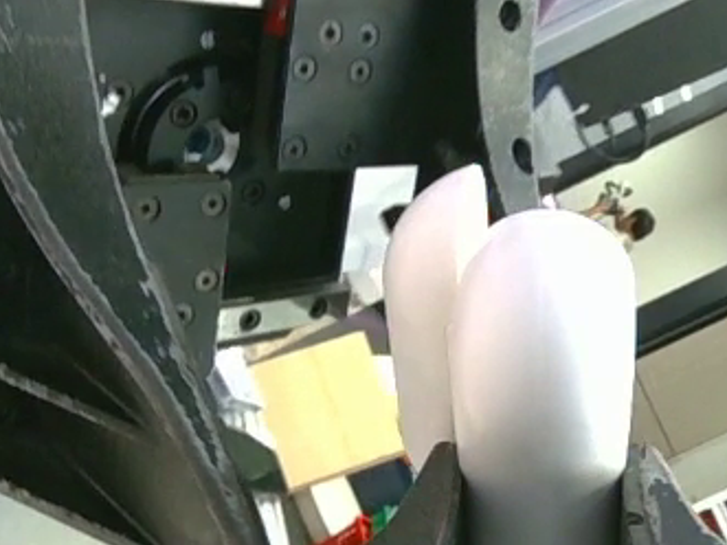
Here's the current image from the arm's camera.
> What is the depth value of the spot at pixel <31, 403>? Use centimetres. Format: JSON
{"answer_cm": 19.3}
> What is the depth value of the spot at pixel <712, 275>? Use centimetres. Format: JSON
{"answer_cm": 408.3}
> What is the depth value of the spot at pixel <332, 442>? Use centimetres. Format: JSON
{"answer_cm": 277.6}
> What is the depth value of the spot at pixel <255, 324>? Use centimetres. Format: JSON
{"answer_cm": 24.3}
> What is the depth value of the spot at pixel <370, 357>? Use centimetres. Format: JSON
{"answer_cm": 285.5}
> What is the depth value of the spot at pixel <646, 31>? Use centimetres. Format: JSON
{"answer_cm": 91.4}
